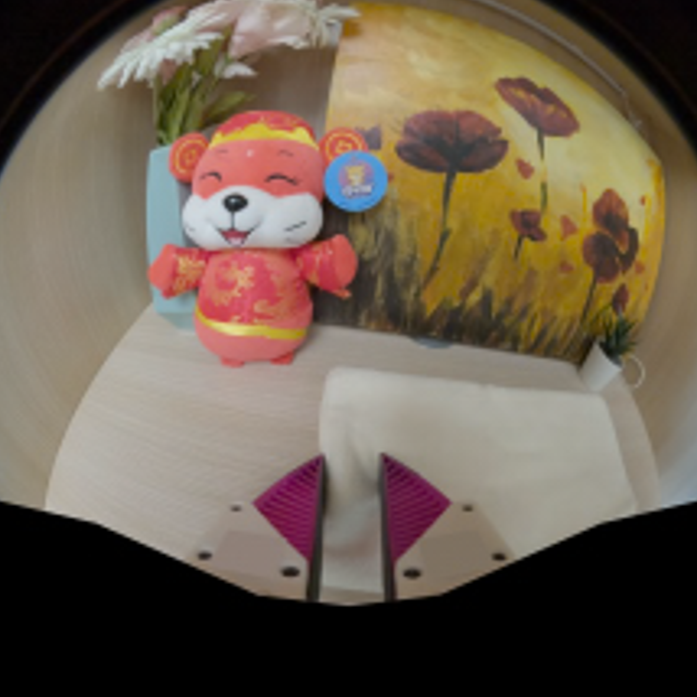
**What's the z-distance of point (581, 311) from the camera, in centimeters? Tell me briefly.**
25.5 cm, roughly.

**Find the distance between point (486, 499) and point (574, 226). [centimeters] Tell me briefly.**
27.9 cm

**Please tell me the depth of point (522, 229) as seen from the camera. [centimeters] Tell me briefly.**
The depth is 22.0 cm.

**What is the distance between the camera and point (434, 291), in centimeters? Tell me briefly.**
Point (434, 291) sits about 26.6 cm away.

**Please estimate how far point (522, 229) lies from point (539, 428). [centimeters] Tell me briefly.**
Estimated: 18.8 cm.

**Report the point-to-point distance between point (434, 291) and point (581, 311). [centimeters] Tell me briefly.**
Close to 19.9 cm.

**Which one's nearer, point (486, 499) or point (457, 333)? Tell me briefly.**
Point (486, 499) is nearer the lens.

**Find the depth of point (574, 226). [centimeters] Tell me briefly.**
Point (574, 226) sits about 20.5 cm away.

